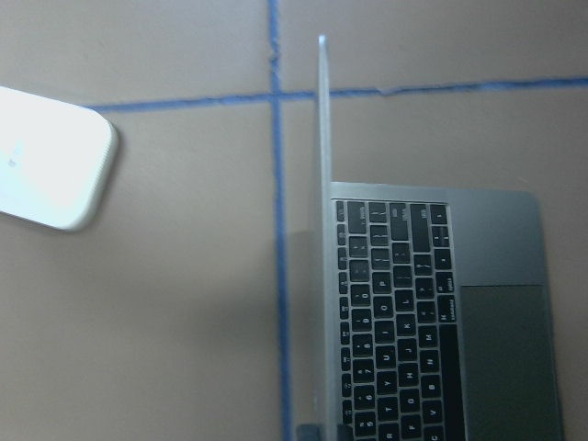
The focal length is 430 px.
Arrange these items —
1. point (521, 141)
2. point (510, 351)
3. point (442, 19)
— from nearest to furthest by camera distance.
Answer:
point (510, 351) → point (521, 141) → point (442, 19)

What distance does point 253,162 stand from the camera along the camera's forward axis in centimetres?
41.5

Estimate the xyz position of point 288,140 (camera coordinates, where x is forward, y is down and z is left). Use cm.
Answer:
(41.6, -8.1, 0.5)

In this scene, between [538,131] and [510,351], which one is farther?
[538,131]

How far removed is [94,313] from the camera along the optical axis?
40.4 cm

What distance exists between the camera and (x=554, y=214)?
0.386 m

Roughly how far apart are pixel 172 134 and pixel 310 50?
0.537 ft

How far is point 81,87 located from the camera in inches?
17.67

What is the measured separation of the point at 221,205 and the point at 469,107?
25.4cm

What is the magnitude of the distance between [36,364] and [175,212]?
19.2cm

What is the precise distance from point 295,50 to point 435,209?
0.212 meters

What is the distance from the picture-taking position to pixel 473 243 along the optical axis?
1.247ft

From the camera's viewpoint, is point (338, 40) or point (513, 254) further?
point (338, 40)

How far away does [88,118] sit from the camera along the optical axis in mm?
426

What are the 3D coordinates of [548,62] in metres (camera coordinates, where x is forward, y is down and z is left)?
(0.410, -0.154, -0.245)

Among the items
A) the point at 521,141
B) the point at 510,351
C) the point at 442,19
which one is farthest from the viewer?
the point at 442,19

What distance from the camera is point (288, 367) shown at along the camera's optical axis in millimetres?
380

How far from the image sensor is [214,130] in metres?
0.425

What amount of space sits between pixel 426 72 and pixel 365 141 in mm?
93

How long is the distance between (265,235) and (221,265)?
0.160 feet

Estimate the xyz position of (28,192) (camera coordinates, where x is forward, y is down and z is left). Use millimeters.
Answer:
(417, -30, 260)

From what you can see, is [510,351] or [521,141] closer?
[510,351]

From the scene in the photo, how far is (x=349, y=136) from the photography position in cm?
41.2
